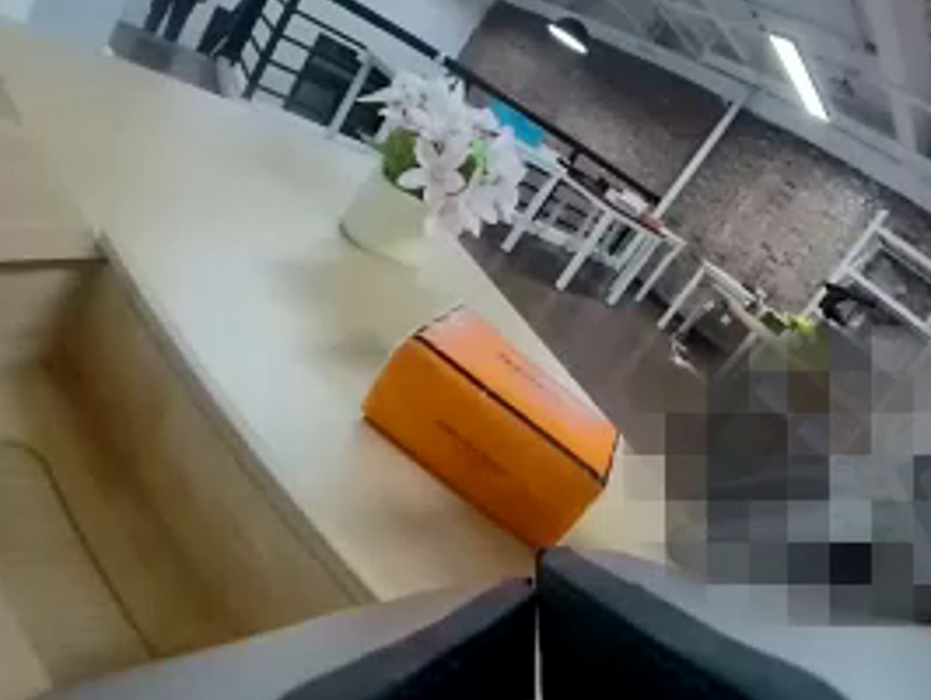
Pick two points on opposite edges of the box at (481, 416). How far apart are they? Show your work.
Actual size ≈ 15.5 cm
Opposite edges: (397, 352), (594, 503)
Size in pixels = sqrt((594 - 397)^2 + (503 - 352)^2) = 248 px
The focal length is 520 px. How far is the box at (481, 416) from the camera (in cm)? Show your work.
Depth = focal length * actual size / size in pixels = 520 * 15.5 / 248 = 32.5 cm
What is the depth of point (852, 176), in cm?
413.3
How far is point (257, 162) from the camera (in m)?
0.57
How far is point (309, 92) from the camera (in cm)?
344.0
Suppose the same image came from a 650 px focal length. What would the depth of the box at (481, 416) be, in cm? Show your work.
Depth = focal length * actual size / size in pixels = 650 * 15.5 / 248 = 40.6 cm
